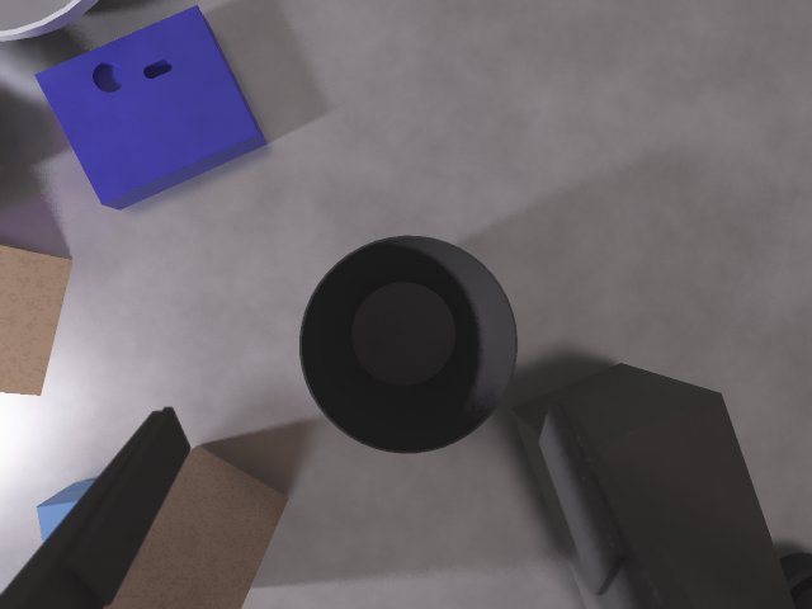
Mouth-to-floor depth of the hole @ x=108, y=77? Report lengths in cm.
~0.5 cm
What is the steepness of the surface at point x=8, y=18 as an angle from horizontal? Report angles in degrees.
~30 degrees
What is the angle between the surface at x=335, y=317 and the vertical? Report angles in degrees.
~26 degrees
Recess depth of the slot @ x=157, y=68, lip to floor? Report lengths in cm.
~0.8 cm
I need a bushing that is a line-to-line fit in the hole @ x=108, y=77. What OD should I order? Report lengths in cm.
~2.0 cm
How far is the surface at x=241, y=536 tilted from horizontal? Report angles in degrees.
~90 degrees
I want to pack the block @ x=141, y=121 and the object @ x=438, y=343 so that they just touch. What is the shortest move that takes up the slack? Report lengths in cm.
~11.7 cm
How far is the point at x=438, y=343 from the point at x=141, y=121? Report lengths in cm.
~26.2 cm
